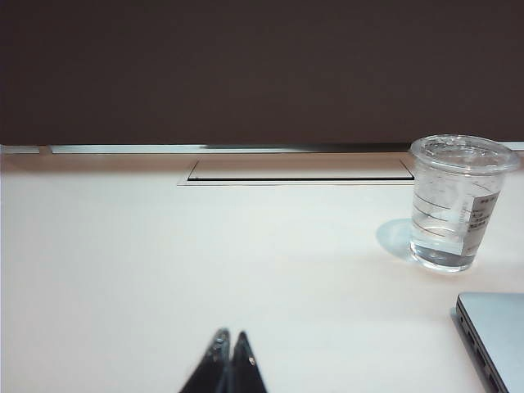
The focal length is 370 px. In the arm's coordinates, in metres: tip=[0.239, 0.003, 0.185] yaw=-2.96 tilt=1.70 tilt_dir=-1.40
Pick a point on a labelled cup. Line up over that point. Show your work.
Labelled cup: at (459, 205)
Where the gripper would land: below the picture
Gap right in the picture ≈ 0.190 m
Gap up in the picture ≈ 0.259 m
Picture right, in the arm's axes = (cos(yaw), sin(yaw)) = (cos(-2.96), sin(-2.96)) = (-0.984, -0.181)
Picture up, in the arm's axes = (-sin(yaw), cos(yaw)) = (0.181, -0.984)
Move = gap right · picture right + gap up · picture up = 0.190 · (-0.984, -0.181) + 0.259 · (0.181, -0.984) = (-0.140, -0.289) m
Target = tip + move = (0.239, 0.003) + (-0.140, -0.289) = (0.099, -0.286) m
Distance to move = √((-0.140)² + (-0.289)²) = 0.321 m
Already lined up (within 0.02 m)? 0.321 ≥ 0.02, so no
